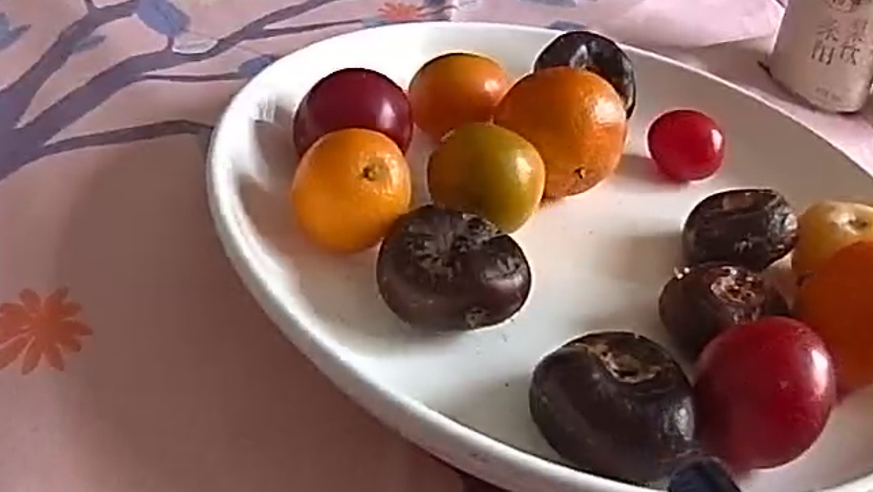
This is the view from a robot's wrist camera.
### Is this statement true or false: the dark wrinkled fruit at (607, 397) is not to the left of the orange fruit at (350, 176)?
True.

### If this photo were flipped horizontally, which side would the dark wrinkled fruit at (607, 397) be on, right or left?
Left.

### If the items were listed from top to bottom as they appear in the image, would the dark wrinkled fruit at (607, 397) come before the orange fruit at (350, 176)?
No.

